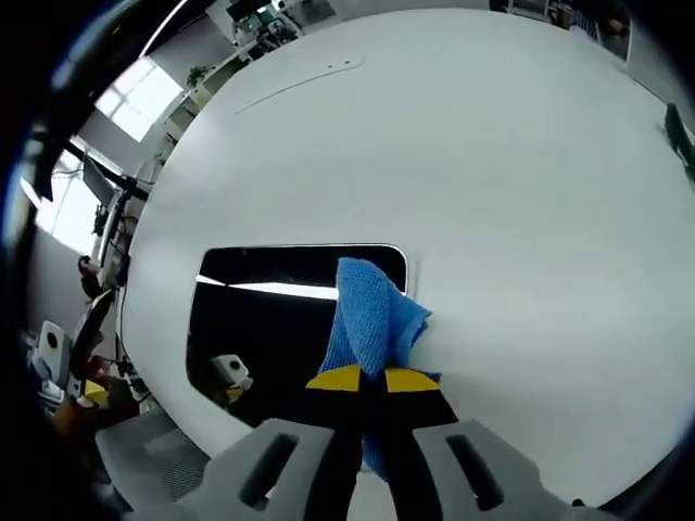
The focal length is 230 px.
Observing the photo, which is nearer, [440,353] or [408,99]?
[440,353]

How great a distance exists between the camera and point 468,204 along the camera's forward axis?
0.146 meters

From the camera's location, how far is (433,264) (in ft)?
0.464

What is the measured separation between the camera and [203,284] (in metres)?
0.207

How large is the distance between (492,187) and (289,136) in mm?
235

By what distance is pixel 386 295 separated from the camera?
117 millimetres

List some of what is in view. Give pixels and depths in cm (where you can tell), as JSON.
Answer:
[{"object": "dark rectangular mirror", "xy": [272, 320]}, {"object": "round white table", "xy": [489, 163], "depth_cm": 14.9}, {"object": "blue cleaning cloth", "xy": [371, 315], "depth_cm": 11.1}]

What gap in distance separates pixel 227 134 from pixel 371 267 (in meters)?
0.422

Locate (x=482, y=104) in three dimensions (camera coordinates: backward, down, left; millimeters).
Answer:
(-170, -166, -126)

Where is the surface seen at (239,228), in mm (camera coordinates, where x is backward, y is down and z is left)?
(-216, -38, 130)

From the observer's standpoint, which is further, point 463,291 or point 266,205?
point 266,205

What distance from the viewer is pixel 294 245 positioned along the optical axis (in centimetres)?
17.6

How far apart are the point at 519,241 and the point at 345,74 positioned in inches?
13.46

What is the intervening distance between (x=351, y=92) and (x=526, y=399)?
0.360 meters

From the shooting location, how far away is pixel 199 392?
17.4cm

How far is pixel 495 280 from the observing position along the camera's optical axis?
125mm

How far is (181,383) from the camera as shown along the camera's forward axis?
18.8 cm

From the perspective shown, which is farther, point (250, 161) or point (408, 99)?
point (250, 161)
